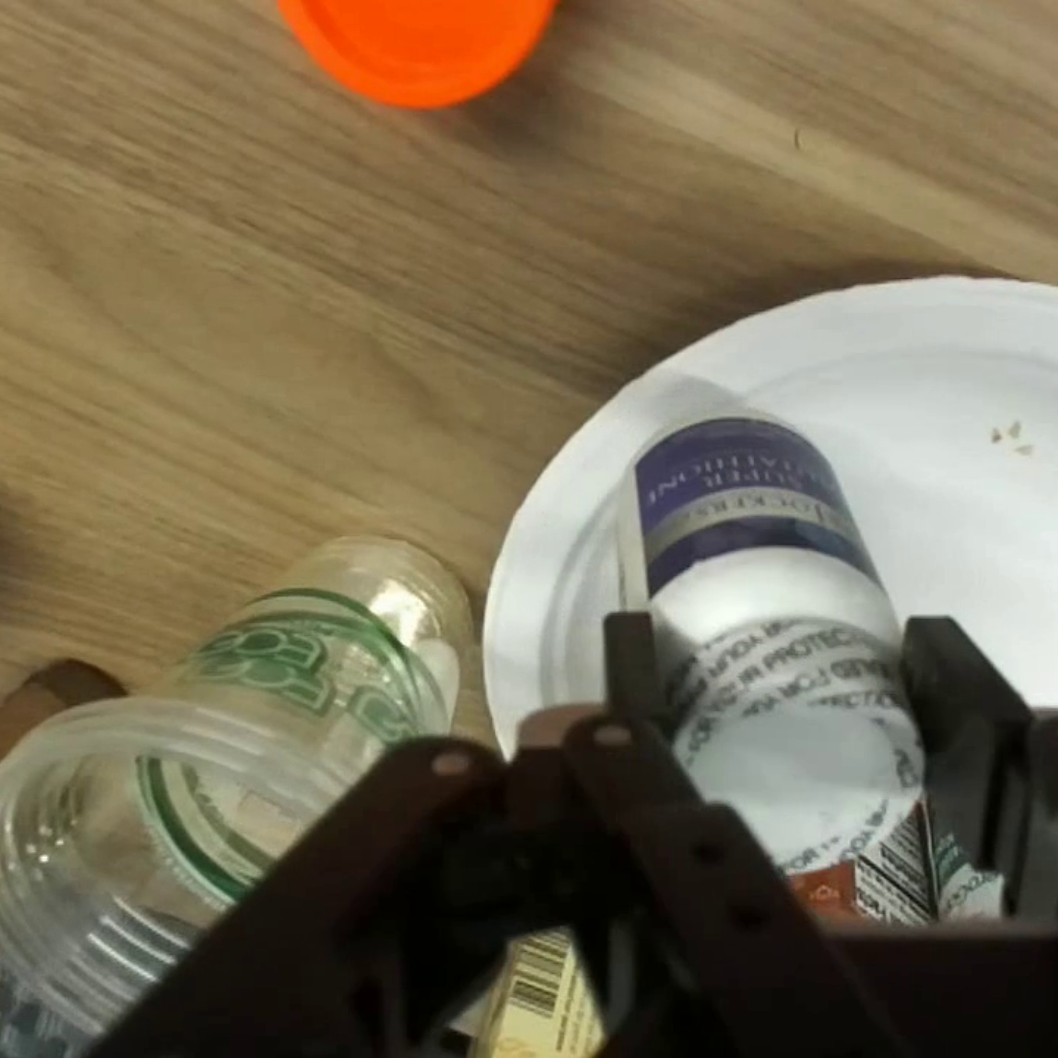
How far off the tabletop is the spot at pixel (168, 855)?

8.1 centimetres

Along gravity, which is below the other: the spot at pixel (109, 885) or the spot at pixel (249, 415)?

The spot at pixel (249, 415)

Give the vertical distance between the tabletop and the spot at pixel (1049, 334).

1.9 centimetres

